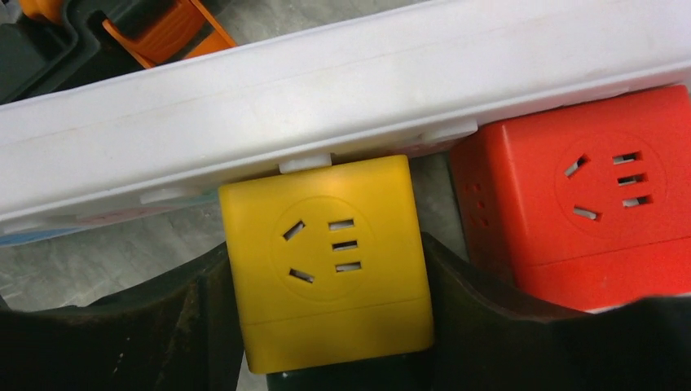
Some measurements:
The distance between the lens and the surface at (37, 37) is one hundred forty-two millimetres.
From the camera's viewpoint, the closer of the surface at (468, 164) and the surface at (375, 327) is the surface at (375, 327).
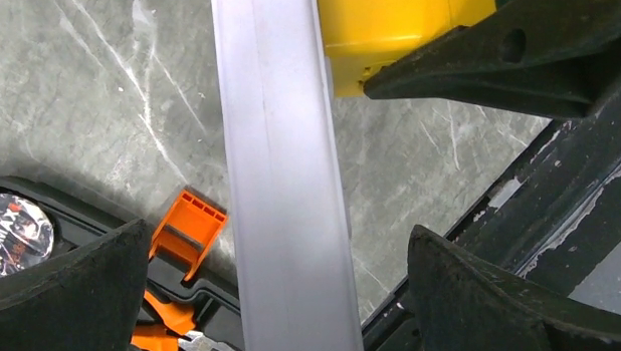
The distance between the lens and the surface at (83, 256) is one hundred four millimetres.
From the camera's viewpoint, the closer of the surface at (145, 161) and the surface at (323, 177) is the surface at (323, 177).
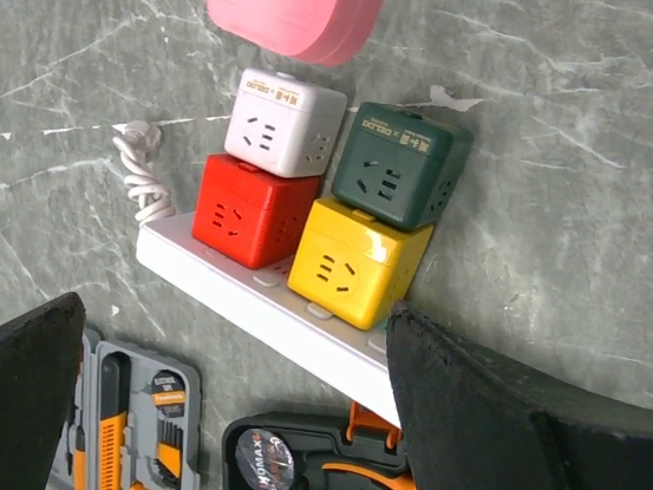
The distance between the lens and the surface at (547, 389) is ninety millimetres.
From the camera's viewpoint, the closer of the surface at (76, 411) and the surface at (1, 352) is the surface at (1, 352).
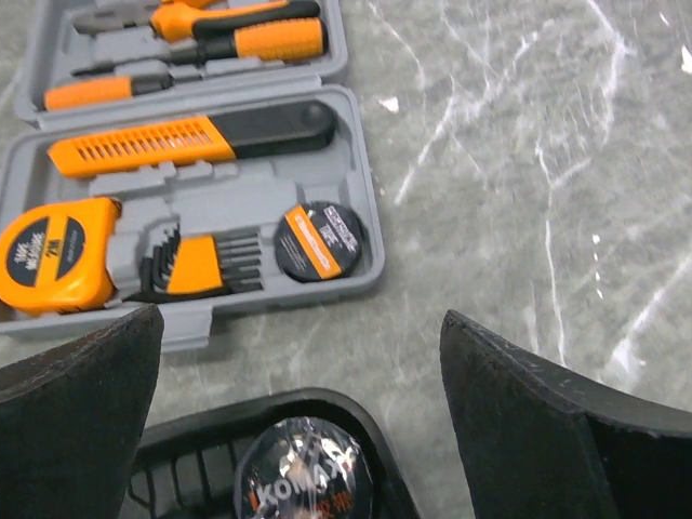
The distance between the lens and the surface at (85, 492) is ninety-six millimetres.
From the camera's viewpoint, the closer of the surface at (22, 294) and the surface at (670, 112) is the surface at (22, 294).
